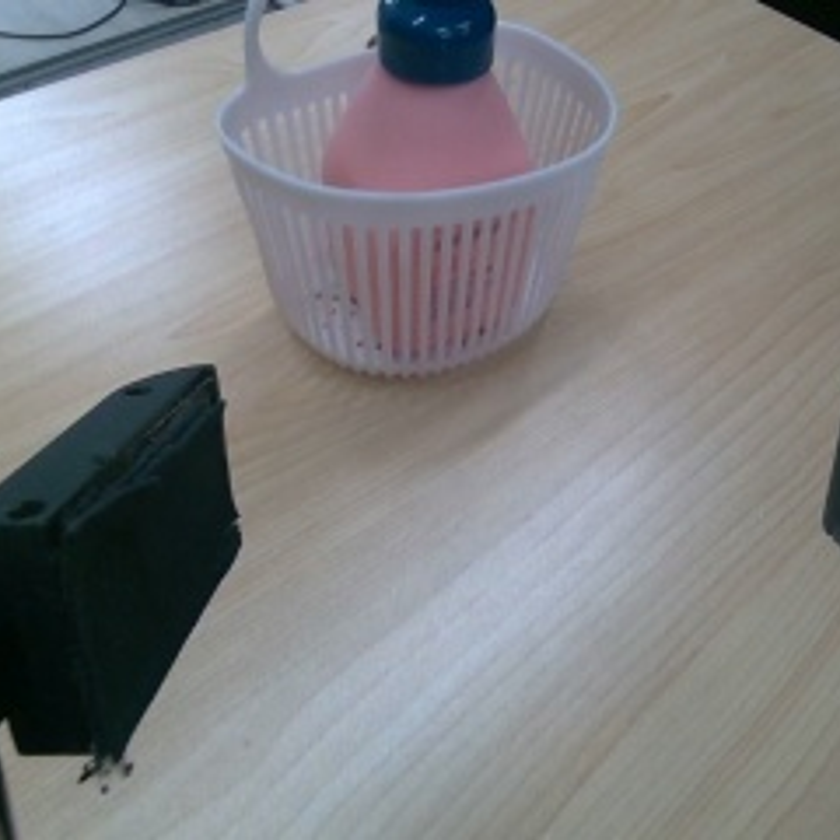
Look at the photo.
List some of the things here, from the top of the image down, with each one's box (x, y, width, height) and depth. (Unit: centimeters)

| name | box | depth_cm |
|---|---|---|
| white plastic basket | [217, 0, 399, 374] | 26.4 |
| pink bottle | [322, 0, 210, 357] | 24.2 |

